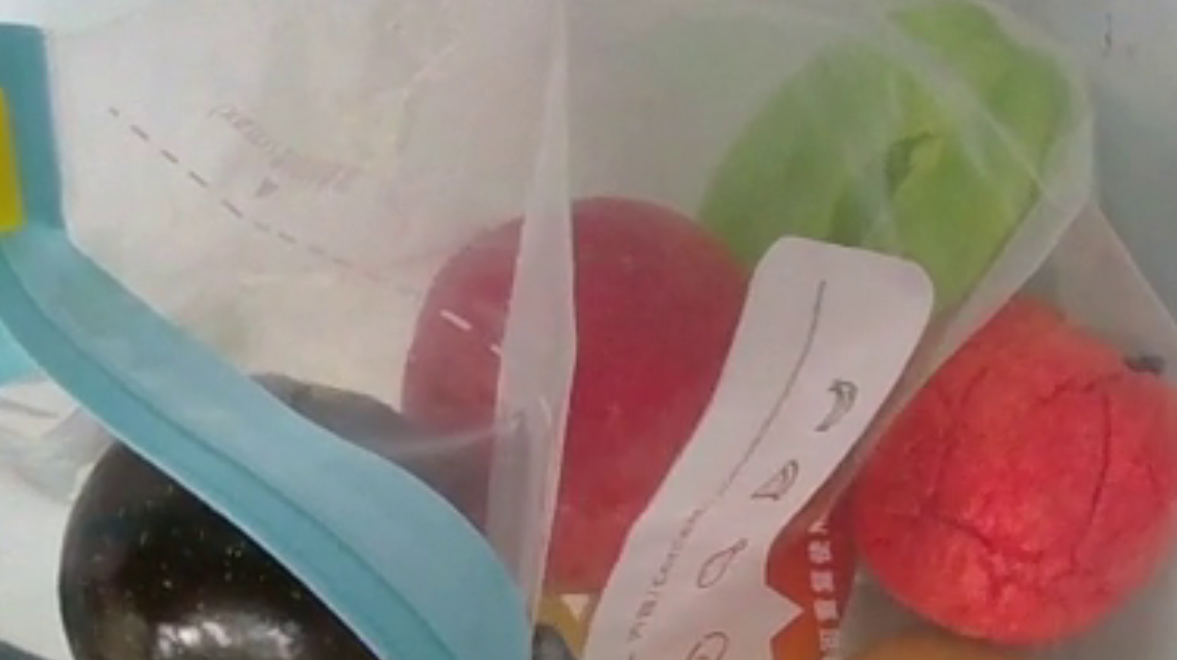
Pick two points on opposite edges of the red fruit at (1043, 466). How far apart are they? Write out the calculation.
Real span ~ 6.1 cm
Endpoints: (941, 624), (1117, 354)
Span in pixels = sqrt((1117 - 941)**2 + (624 - 354)**2) = 322 px
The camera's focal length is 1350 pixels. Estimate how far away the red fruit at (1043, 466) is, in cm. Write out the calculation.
Depth = focal length * real span / span in pixels = 1350 * 6.1 / 322 = 25.6 cm
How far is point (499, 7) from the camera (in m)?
0.353
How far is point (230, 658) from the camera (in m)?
0.189
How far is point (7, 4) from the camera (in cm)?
44.3
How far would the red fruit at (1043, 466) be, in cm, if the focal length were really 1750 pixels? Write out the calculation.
Depth = focal length * real span / span in pixels = 1750 * 6.1 / 322 = 33.2 cm
